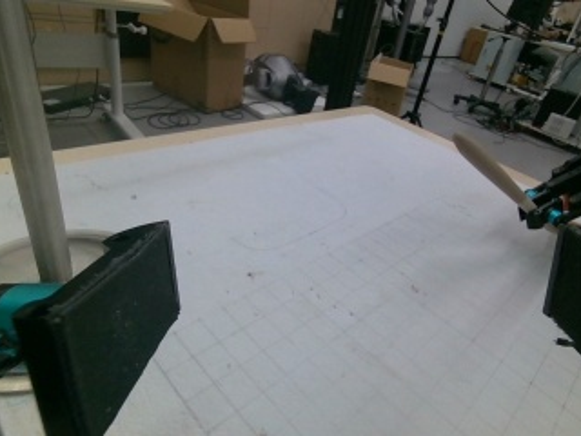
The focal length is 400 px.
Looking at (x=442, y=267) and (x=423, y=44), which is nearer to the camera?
(x=442, y=267)

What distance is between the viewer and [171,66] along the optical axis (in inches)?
91.84

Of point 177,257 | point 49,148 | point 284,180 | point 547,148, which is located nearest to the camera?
point 49,148

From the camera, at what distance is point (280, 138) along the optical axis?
596 mm

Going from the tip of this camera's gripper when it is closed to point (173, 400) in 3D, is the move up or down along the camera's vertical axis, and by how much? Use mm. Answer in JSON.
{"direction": "down", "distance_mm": 99}

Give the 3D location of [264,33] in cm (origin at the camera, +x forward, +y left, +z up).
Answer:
(298.8, 19.3, 139.0)

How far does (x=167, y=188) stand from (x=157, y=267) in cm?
36.3

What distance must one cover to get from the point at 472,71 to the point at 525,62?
48.7 cm

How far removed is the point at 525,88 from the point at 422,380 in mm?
4263

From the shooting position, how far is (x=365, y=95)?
2851 mm

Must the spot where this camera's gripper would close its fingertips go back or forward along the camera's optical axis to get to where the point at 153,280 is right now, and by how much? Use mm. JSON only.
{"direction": "back", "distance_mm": 32}

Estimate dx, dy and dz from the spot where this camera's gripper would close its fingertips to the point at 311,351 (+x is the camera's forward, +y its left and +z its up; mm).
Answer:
(164, 4, -86)

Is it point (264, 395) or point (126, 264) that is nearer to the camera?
point (126, 264)

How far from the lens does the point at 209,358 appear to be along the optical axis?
0.855 ft

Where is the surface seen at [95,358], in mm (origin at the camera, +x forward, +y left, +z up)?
(64, 30, -22)

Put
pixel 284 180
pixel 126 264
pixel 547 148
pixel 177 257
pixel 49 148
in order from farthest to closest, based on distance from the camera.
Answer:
pixel 547 148, pixel 284 180, pixel 177 257, pixel 49 148, pixel 126 264

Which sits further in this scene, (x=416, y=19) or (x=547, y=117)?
(x=416, y=19)

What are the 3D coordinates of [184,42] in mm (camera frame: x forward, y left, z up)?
(2184, 572, 952)

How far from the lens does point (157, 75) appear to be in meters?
2.45

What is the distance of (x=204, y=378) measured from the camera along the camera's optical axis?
0.25m

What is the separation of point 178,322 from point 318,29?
10.795ft

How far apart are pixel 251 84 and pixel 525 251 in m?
2.48

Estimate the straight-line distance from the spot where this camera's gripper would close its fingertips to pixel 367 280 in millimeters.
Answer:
247

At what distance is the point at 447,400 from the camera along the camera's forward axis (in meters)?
0.26

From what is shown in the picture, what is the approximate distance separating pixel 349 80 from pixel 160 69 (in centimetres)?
127.2

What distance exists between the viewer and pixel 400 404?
25.1 centimetres

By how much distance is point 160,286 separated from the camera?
8.3 centimetres
